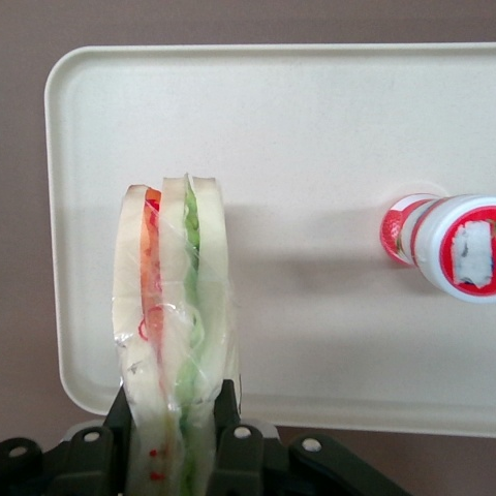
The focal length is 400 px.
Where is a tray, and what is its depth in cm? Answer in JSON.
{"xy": [335, 156], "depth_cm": 27.0}
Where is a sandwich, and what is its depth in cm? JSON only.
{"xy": [176, 300], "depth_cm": 15.1}
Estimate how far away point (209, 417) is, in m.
0.133
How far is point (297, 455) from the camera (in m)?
0.103
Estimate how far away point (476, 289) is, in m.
0.196
